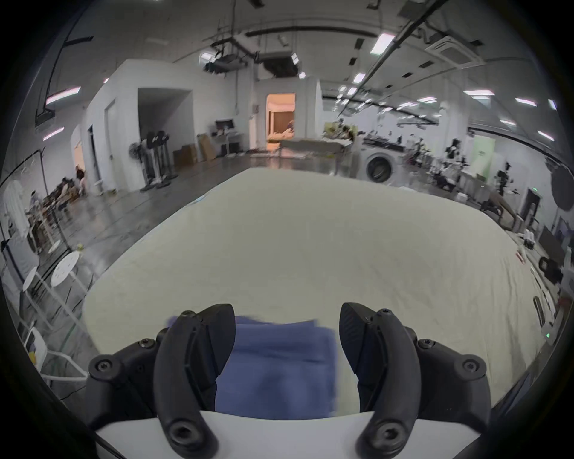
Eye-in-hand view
Looking at this photo, what's the depth of the spot at pixel [299, 108]?
Answer:
554 cm
Estimate the distance between the camera and the spot at pixel [190, 228].
Answer:
48 cm
how far is the spot at pixel [228, 90] from the spot at pixel [162, 211] in real life
Answer:
580 cm
Straight-line distance, the spot at pixel [399, 212] to the spot at pixel [299, 108]?
Answer:
679 cm
